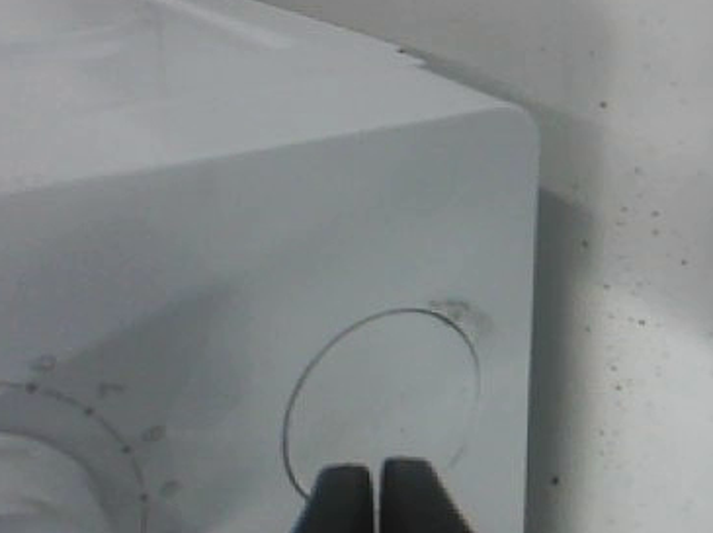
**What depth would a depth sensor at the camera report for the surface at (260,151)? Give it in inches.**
About 5.1 in

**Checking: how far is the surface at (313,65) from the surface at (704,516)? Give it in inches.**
About 4.0 in

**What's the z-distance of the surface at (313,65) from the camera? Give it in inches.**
About 7.0 in

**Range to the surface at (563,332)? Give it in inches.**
About 6.9 in

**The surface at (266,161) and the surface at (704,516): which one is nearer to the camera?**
The surface at (266,161)

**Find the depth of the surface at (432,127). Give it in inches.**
About 5.4 in

